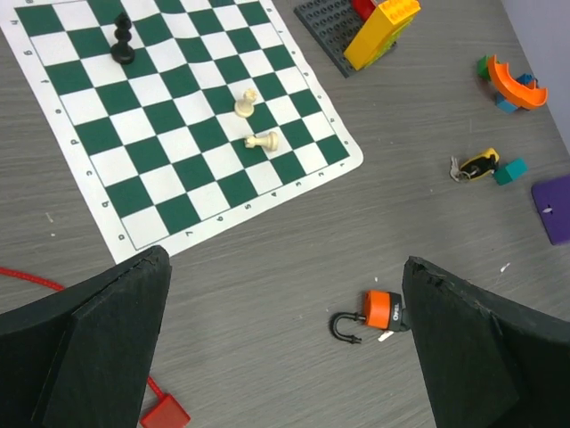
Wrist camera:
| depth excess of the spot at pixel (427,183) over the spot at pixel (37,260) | 20.5 cm |
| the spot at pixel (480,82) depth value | 68.3 cm |
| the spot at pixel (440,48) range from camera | 67.0 cm |
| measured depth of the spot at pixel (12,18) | 41.6 cm |
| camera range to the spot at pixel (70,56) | 42.7 cm |
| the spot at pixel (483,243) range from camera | 57.1 cm |
